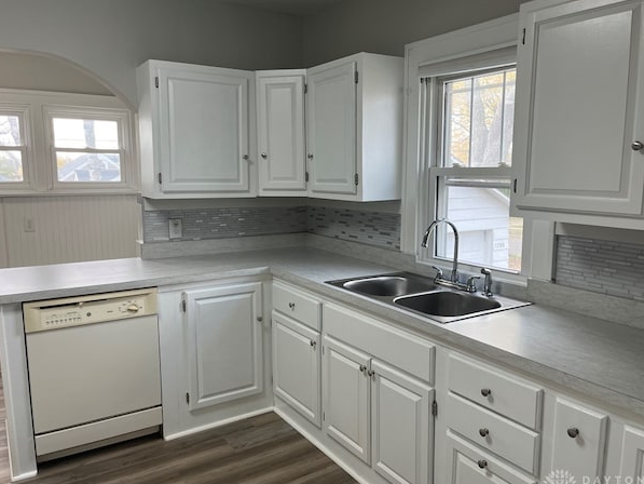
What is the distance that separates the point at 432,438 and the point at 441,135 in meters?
1.52

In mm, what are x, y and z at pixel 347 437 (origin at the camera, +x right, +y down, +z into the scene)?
(123, 926, 2413)

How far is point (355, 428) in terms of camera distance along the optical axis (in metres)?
2.35

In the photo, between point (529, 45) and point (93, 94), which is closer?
point (529, 45)

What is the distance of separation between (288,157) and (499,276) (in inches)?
57.2

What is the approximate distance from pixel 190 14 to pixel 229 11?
0.27 meters

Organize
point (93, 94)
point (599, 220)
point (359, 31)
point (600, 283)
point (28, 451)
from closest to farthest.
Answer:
point (599, 220) < point (600, 283) < point (28, 451) < point (359, 31) < point (93, 94)

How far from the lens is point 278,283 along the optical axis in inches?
114

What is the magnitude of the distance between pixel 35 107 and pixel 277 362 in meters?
3.21

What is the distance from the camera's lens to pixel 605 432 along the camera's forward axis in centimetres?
136

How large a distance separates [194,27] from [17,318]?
2.00 meters

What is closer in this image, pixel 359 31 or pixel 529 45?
pixel 529 45

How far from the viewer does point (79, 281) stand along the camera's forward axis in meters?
2.56

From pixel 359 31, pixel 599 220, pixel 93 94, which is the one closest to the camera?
pixel 599 220

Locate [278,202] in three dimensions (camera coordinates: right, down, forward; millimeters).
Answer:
(-308, -281, 3624)

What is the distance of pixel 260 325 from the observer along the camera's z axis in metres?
2.97

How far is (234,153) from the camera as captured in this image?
122 inches

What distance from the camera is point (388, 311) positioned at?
6.74 ft

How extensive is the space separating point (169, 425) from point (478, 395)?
1.80 metres

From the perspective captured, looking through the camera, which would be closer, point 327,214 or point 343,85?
point 343,85

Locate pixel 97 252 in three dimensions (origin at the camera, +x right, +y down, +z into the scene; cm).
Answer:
(-208, 10, 473)

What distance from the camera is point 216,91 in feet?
9.80

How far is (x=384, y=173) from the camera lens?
2.75 meters
